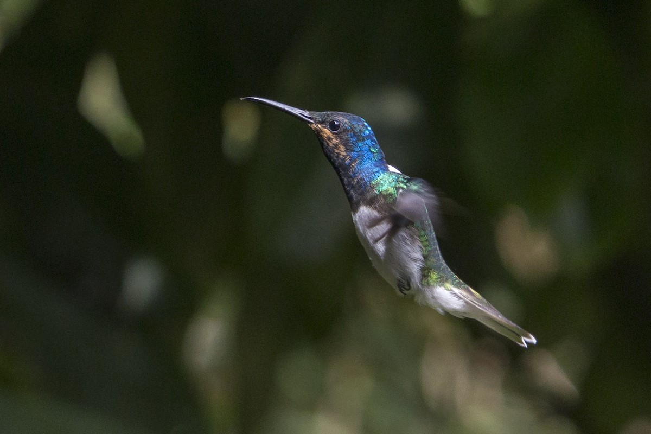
From the viewpoint of this photo, the hummingbird located at (396, 221) is 30.5 centimeters away.
The real-world distance between the point at (438, 207) and the hummingbird located at (396, 221) is approximately 3.0 centimeters.
The camera is separated from the point at (383, 172) by 32.9 centimeters.
The point at (354, 125) sits 32.4 centimeters from the camera.
The point at (354, 163) has a depth from the camera of 32.2 centimeters.
